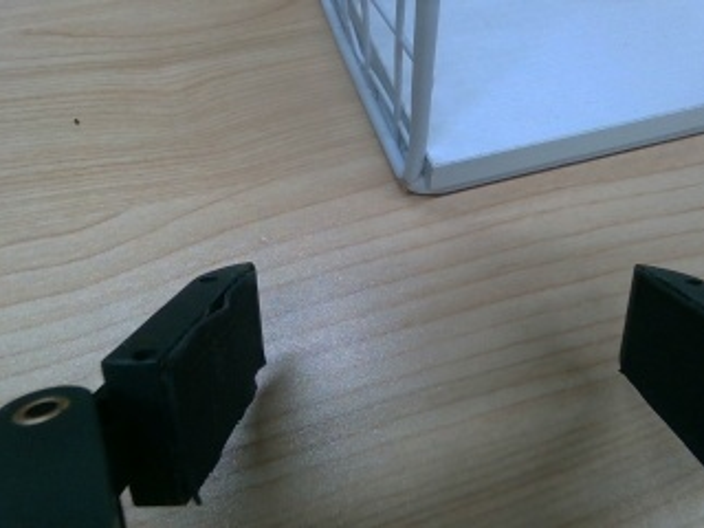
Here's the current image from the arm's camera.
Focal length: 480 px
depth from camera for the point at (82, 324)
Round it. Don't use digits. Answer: Twelve centimetres
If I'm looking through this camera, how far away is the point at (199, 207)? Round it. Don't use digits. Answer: Fourteen centimetres
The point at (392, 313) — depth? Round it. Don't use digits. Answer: Twelve centimetres
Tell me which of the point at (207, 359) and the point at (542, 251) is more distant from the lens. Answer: The point at (542, 251)
